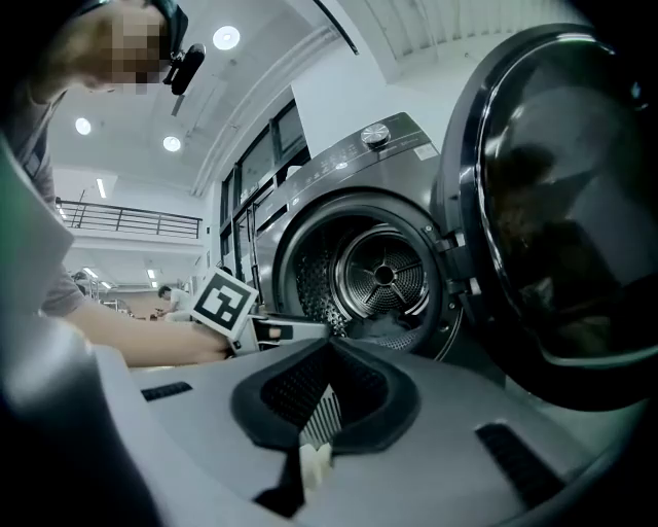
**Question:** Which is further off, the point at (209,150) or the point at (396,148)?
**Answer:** point at (209,150)

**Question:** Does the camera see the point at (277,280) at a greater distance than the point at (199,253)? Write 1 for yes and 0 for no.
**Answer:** 0

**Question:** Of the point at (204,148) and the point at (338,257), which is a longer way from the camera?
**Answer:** point at (204,148)

